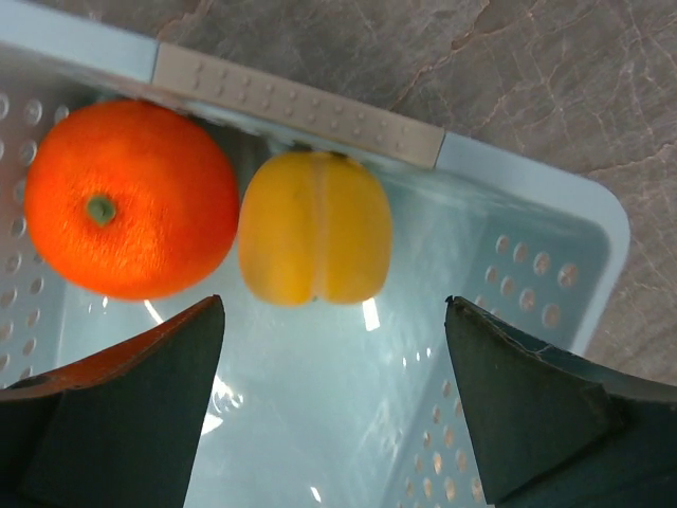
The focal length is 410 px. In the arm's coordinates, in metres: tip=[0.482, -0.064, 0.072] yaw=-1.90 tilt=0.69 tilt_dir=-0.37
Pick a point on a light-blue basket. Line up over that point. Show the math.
Light-blue basket: at (321, 418)
Spot straight below the gripper: (333, 299)
Gap right in the image ≈ -0.004 m
Gap up in the image ≈ -0.086 m
Image right, in the arm's axes = (cos(yaw), sin(yaw)) = (cos(-1.90), sin(-1.90)) = (-0.323, -0.946)
Image up, in the arm's axes = (-sin(yaw), cos(yaw)) = (0.946, -0.323)
Move = gap right × image right + gap up × image up = -0.004 × (-0.323, -0.946) + (-0.086) × (0.946, -0.323) = (-0.080, 0.032) m
Goal = tip + move = (0.482, -0.064) + (-0.080, 0.032) = (0.402, -0.032) m
Length of the move = √((-0.080)² + 0.032²) = 0.086 m
Lined up to begin with (within 0.02 m)? 0.086 ≥ 0.02, so no
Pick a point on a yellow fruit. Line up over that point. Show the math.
Yellow fruit: at (315, 221)
Spot straight below the gripper: (333, 299)
Gap right in the image ≈ -0.007 m
Gap up in the image ≈ 0.028 m
Image right, in the arm's axes = (cos(yaw), sin(yaw)) = (cos(-1.90), sin(-1.90)) = (-0.323, -0.946)
Image up, in the arm's axes = (-sin(yaw), cos(yaw)) = (0.946, -0.323)
Move = gap right × image right + gap up × image up = -0.007 × (-0.323, -0.946) + 0.028 × (0.946, -0.323) = (0.029, -0.002) m
Goal = tip + move = (0.482, -0.064) + (0.029, -0.002) = (0.511, -0.066) m
Length of the move = √(0.029² + (-0.002)²) = 0.029 m
Lined up to begin with (within 0.02 m)? 0.029 ≥ 0.02, so no
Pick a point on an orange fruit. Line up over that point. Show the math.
Orange fruit: at (130, 205)
Spot straight below the gripper: (333, 299)
Gap right in the image ≈ -0.069 m
Gap up in the image ≈ 0.035 m
Image right, in the arm's axes = (cos(yaw), sin(yaw)) = (cos(-1.90), sin(-1.90)) = (-0.323, -0.946)
Image up, in the arm's axes = (-sin(yaw), cos(yaw)) = (0.946, -0.323)
Move = gap right × image right + gap up × image up = -0.069 × (-0.323, -0.946) + 0.035 × (0.946, -0.323) = (0.055, 0.054) m
Goal = tip + move = (0.482, -0.064) + (0.055, 0.054) = (0.537, -0.010) m
Length of the move = √(0.055² + 0.054²) = 0.077 m
Lined up to begin with (within 0.02 m)? 0.077 ≥ 0.02, so no
